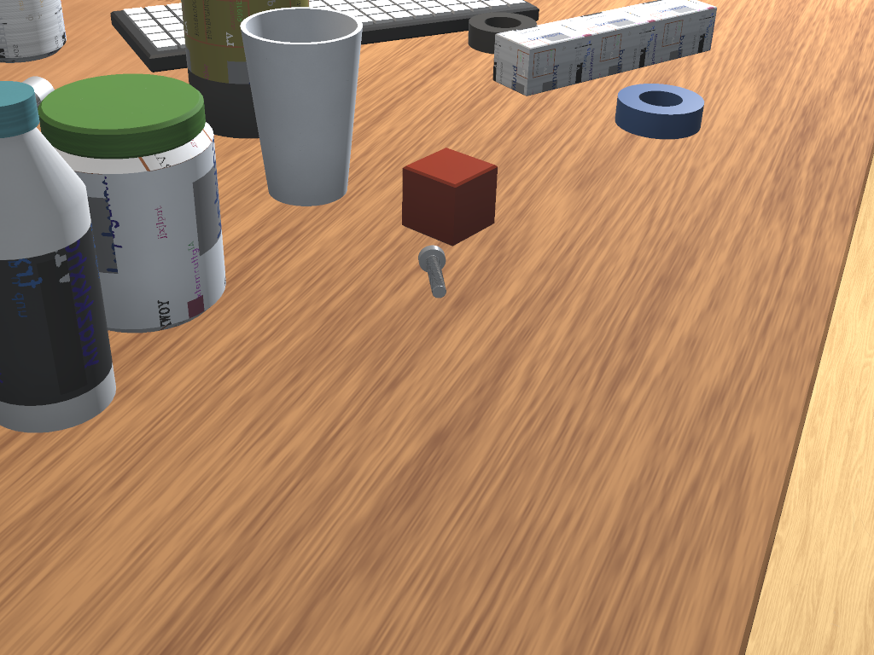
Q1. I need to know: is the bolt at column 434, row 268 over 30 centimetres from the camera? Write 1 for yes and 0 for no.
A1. 1

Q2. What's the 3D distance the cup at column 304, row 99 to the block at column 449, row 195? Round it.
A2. 10 centimetres.

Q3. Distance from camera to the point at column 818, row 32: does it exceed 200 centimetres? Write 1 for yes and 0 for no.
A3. 0

